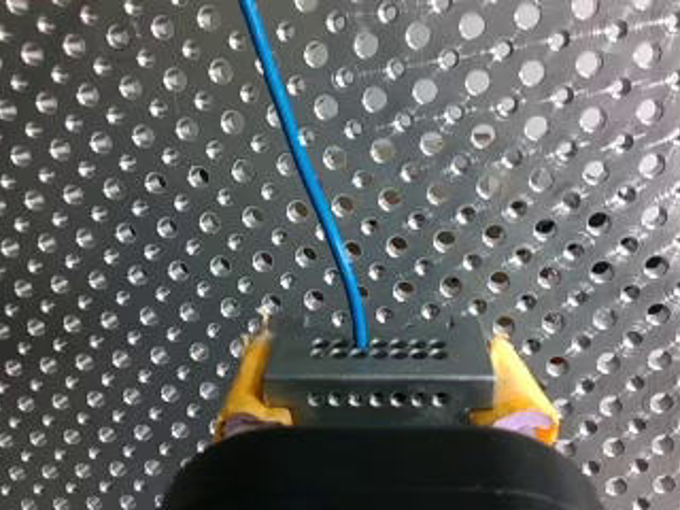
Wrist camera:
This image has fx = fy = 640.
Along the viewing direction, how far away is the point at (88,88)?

0.28m.

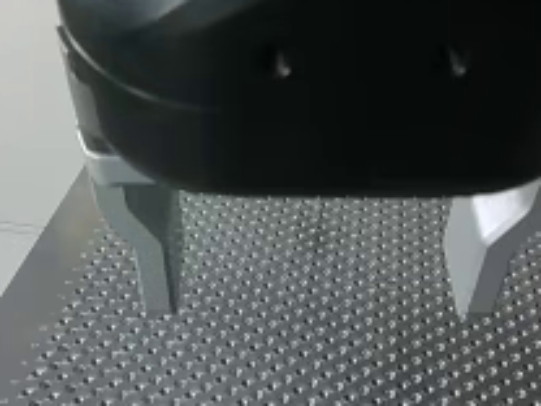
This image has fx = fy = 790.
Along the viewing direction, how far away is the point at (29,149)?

1.73m.

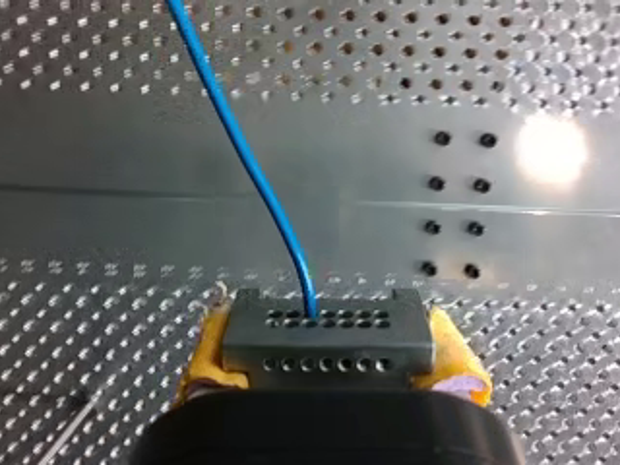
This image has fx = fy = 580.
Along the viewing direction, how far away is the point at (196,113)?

0.39m.

